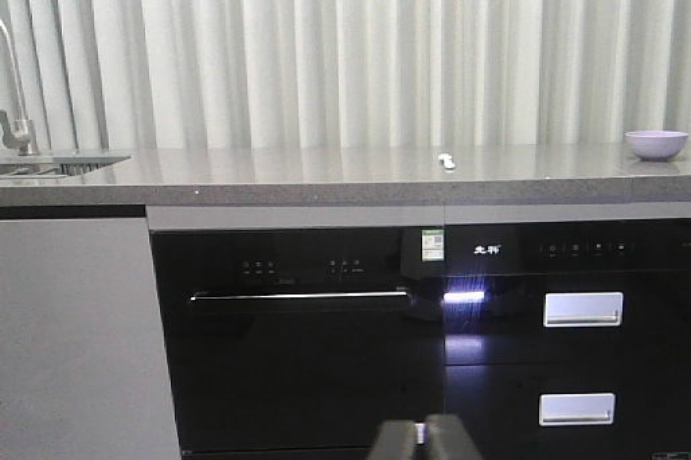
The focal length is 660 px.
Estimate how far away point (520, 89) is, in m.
1.85
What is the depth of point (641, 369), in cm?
144.0
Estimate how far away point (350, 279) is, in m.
1.35
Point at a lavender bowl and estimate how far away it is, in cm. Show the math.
Location: (658, 143)
Edge pixels: (629, 145), (684, 145)
Size in the image = 684 − 629 = 55 px
Real size ≈ 11.4 cm
Distance from the camera = focal length × real size / size in the image = 660 × 11.4 / 55 = 136.8 cm
